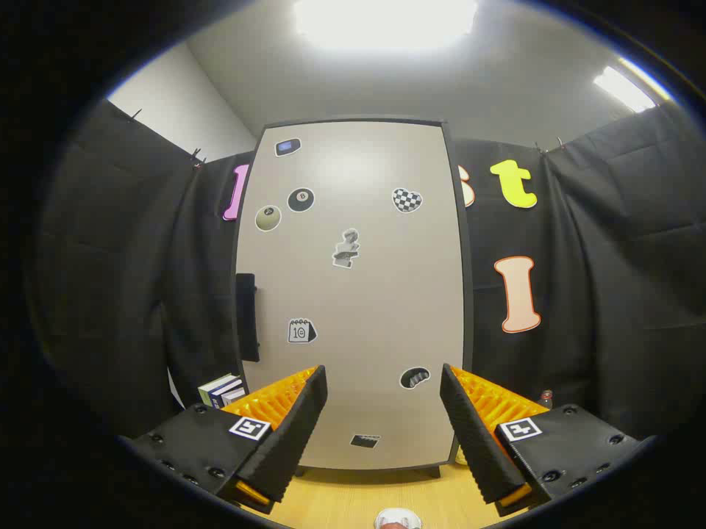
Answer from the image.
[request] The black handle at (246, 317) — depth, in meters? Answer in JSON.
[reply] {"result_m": 0.343}
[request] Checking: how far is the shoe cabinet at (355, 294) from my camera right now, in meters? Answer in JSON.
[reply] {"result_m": 0.349}
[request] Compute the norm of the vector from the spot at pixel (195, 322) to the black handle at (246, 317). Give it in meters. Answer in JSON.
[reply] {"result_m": 0.738}
